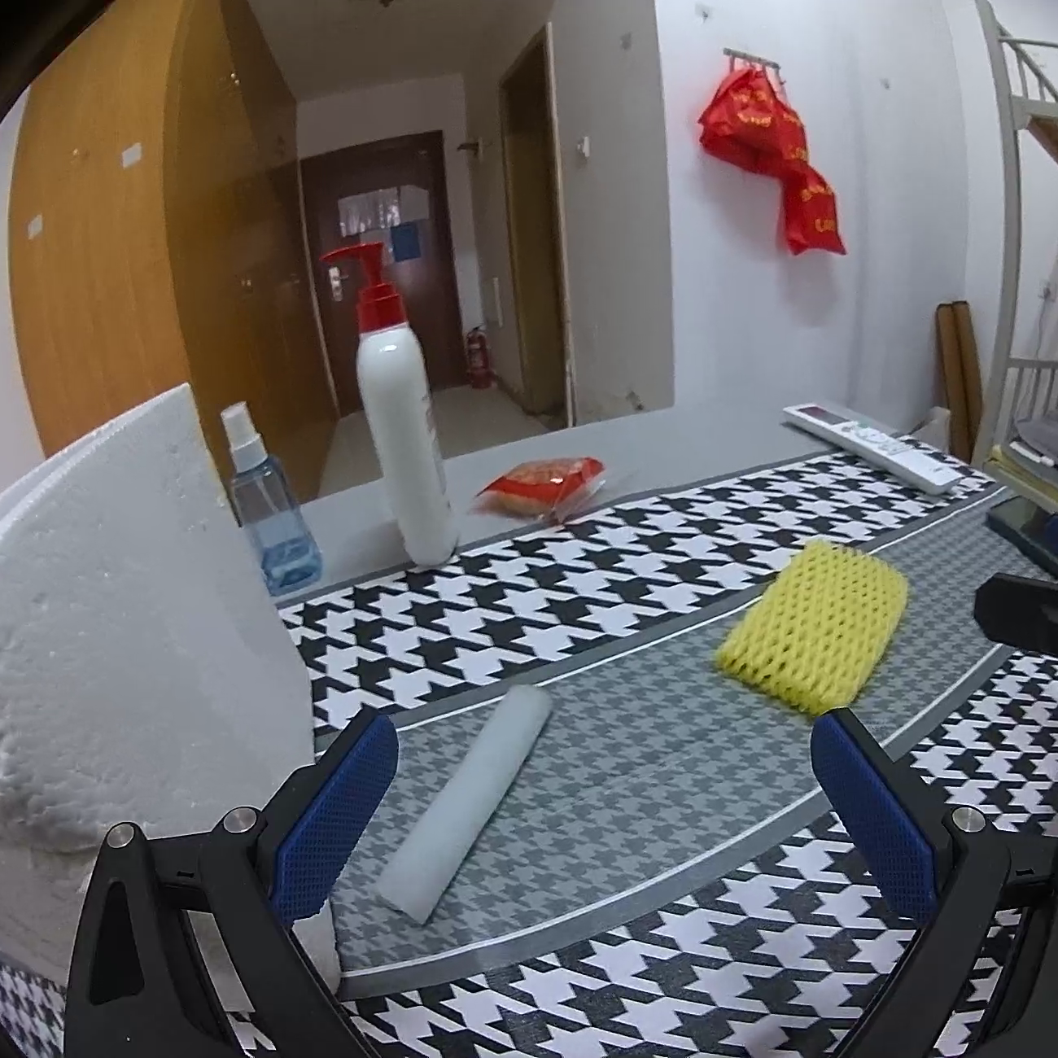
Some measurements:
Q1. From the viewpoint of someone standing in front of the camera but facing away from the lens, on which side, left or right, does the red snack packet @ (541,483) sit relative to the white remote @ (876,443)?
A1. Left

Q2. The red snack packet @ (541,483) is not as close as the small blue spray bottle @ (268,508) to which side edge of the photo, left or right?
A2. Left

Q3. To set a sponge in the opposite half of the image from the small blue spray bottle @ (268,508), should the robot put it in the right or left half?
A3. Right

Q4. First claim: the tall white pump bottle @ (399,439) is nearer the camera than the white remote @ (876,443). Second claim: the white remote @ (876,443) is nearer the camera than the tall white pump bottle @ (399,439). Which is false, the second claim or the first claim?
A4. The second claim

